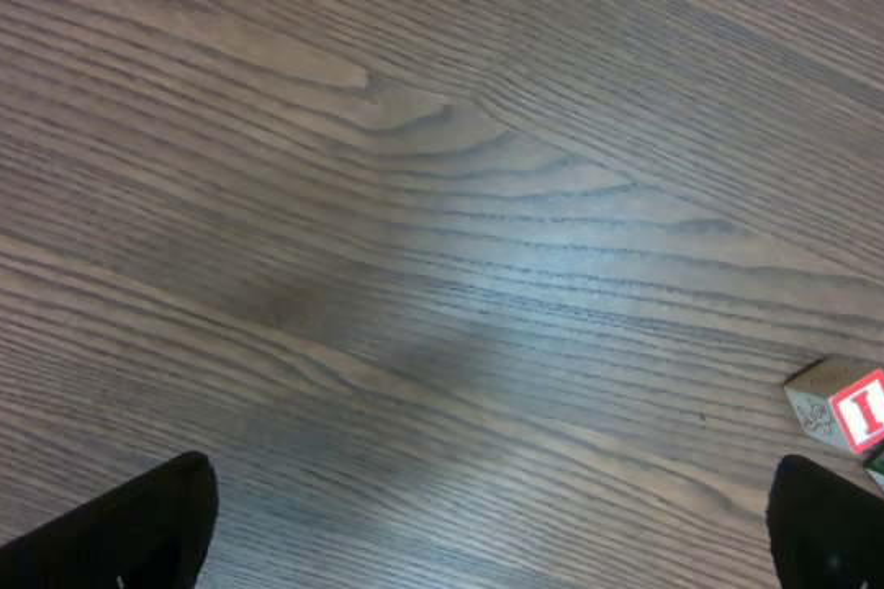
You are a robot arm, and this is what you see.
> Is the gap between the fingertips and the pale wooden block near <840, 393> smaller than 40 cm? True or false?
True
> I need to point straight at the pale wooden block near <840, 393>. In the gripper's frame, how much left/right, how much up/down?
Right: 16.0 cm; down: 7.0 cm
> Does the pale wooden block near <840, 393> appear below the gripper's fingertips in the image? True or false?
False
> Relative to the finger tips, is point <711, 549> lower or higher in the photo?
Lower
